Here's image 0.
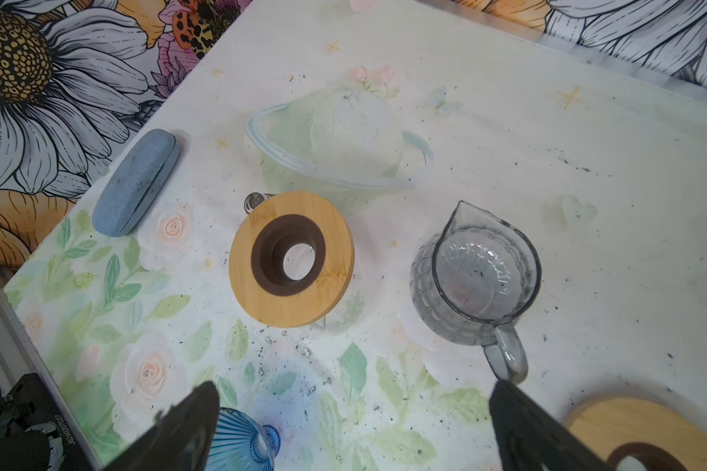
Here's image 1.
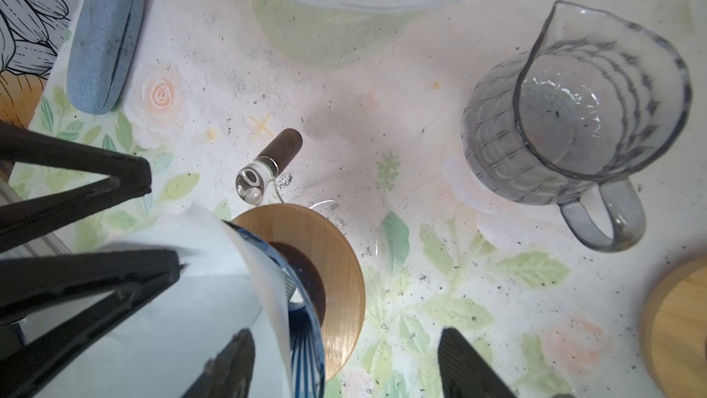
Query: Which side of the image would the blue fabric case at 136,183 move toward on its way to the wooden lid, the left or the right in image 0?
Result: Right.
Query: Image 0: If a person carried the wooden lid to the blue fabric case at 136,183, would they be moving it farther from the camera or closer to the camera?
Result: Farther.
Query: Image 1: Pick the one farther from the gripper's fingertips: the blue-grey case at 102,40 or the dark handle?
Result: The blue-grey case.
